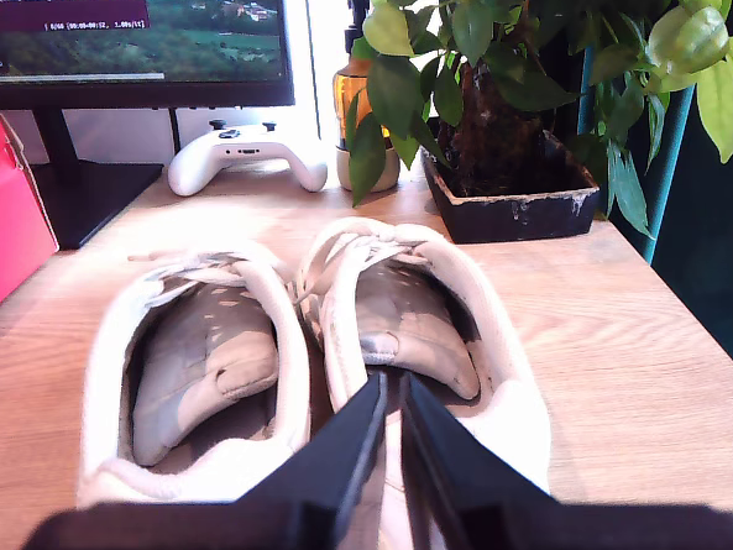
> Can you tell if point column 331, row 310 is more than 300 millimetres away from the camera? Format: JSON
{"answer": false}
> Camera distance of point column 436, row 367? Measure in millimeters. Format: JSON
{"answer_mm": 259}
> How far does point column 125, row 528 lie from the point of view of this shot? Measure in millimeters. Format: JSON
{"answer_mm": 55}
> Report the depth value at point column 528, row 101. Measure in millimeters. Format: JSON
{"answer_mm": 438}
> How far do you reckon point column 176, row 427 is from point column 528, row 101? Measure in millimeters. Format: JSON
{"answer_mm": 347}
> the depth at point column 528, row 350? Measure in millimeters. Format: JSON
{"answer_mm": 341}
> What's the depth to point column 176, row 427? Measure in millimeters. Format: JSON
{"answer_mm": 252}
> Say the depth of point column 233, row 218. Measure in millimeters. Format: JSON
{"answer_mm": 513}
